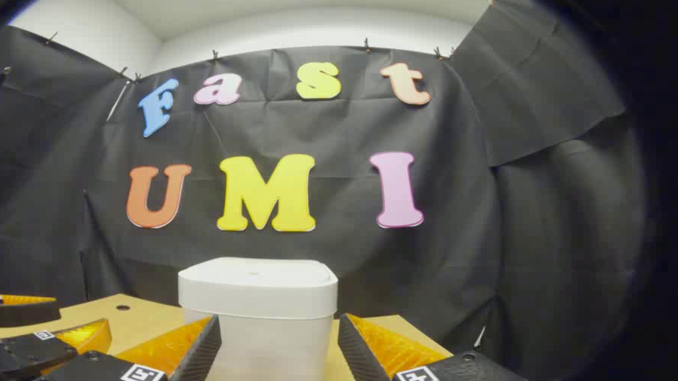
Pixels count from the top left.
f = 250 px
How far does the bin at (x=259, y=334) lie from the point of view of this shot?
About 22.3cm.
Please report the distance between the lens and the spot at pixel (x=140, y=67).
About 107.7cm.
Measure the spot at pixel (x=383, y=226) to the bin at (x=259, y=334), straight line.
About 64.5cm.
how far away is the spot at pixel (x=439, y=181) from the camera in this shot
About 87.6cm.
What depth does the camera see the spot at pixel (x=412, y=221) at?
About 81.9cm.
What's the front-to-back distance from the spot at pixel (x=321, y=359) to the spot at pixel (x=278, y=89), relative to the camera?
About 73.2cm.
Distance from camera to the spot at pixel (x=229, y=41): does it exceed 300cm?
Nope.
